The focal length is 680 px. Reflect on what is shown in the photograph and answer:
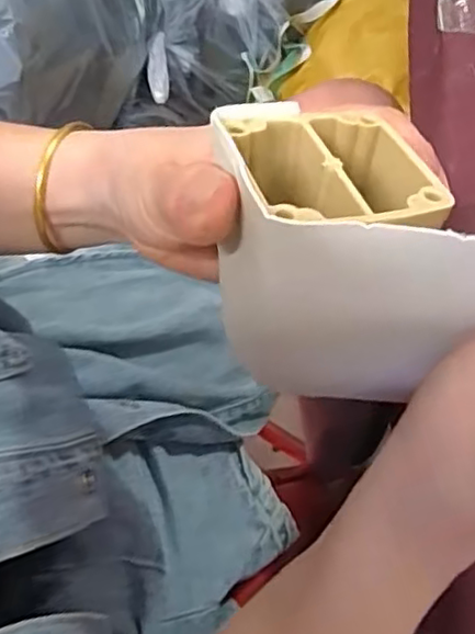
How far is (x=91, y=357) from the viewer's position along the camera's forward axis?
42.7 centimetres

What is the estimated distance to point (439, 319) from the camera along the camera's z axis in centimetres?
20.0

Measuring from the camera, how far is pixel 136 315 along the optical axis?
459mm

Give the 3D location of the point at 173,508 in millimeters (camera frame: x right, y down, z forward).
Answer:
(-35, 113, 451)

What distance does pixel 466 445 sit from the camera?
0.189 metres

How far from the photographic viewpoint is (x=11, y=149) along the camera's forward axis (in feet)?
0.972

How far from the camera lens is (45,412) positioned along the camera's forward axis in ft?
1.055

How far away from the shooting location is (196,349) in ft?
1.566

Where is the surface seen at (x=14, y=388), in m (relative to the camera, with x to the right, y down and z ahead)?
(-0.090, 0.027, 0.312)

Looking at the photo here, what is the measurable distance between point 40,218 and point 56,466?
101 millimetres

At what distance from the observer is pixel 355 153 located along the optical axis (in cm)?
22.0

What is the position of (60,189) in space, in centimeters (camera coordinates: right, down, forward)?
(-7.0, -5.4, 28.7)

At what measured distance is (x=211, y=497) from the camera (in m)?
0.474
